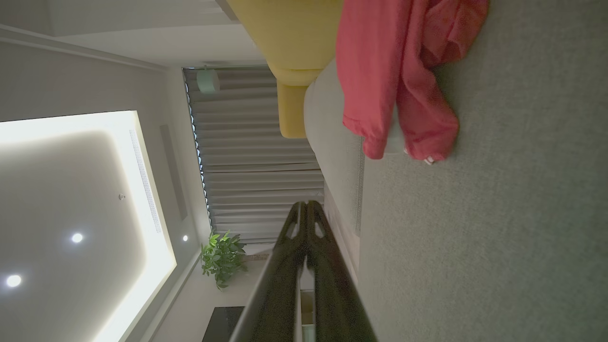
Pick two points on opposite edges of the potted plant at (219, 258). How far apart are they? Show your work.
True size: about 67.5 cm
Edges: (203, 272), (240, 242)
Size in the image = sqrt((240 - 203)^2 + (272 - 242)^2) = 48 px
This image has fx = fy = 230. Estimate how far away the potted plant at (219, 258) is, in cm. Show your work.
Distance = focal length * true size / size in the image = 230 * 67.5 / 48 = 323.4 cm
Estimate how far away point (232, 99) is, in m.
3.389
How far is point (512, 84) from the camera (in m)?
0.119
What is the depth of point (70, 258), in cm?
197.2
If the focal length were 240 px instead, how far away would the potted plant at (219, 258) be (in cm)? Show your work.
Distance = focal length * true size / size in the image = 240 * 67.5 / 48 = 337.5 cm
